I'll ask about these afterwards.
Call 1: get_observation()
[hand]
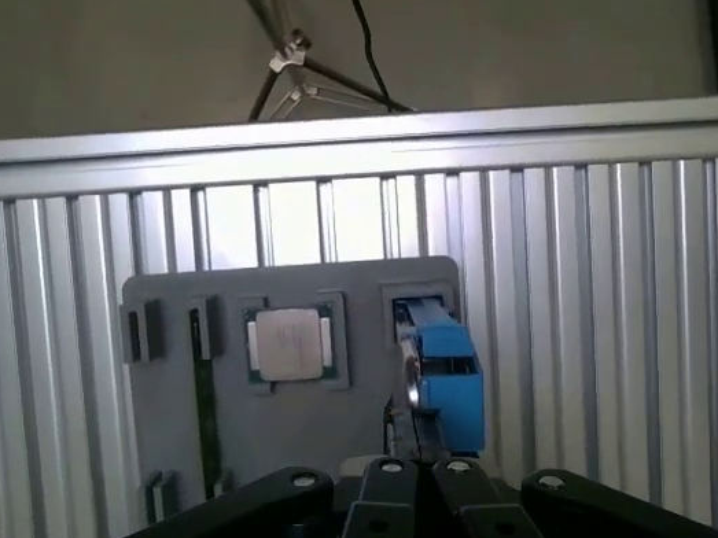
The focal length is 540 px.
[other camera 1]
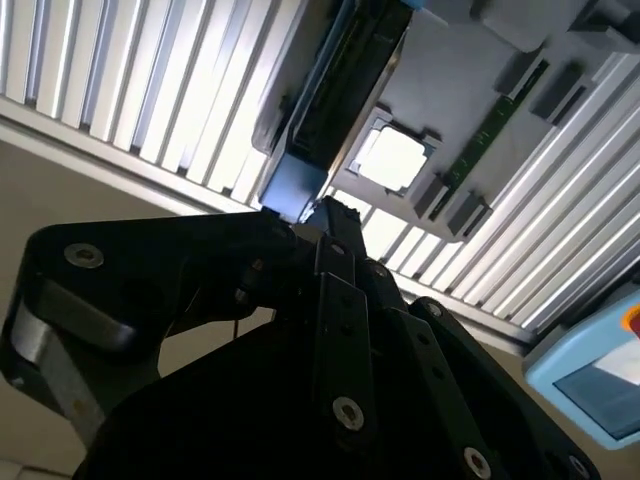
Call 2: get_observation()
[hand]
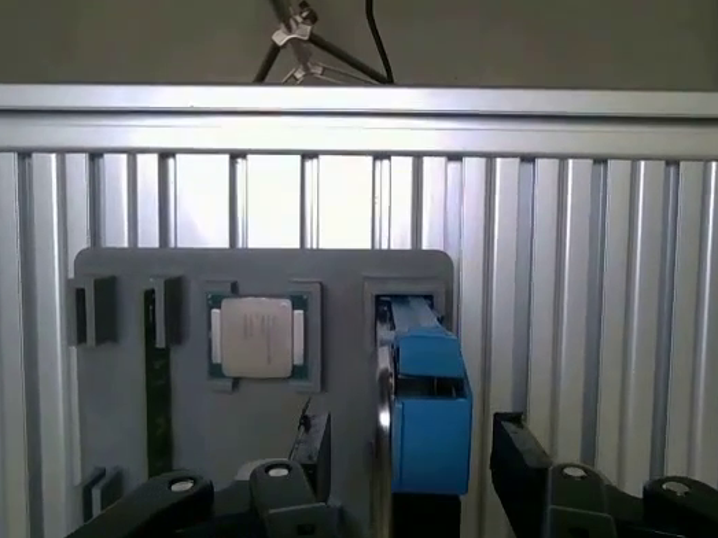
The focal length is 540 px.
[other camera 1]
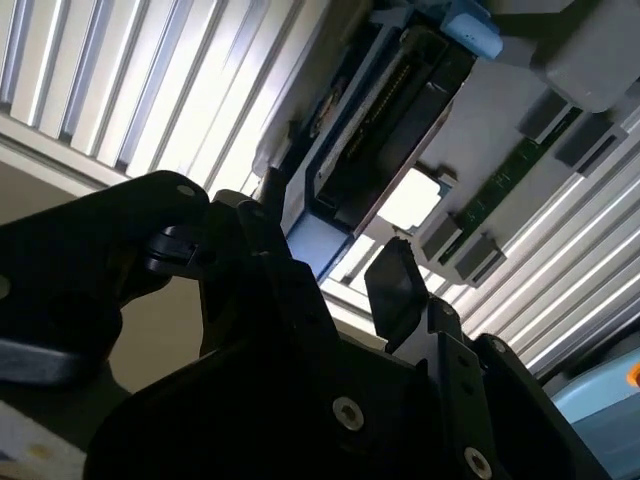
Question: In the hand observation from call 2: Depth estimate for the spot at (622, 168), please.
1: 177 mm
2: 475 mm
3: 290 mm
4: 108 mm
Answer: 3

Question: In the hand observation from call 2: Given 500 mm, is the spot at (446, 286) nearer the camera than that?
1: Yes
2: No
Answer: 1

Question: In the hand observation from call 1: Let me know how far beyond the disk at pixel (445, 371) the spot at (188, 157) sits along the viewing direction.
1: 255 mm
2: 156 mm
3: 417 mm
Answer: 2

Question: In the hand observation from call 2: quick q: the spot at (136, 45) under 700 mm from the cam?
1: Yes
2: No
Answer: 2

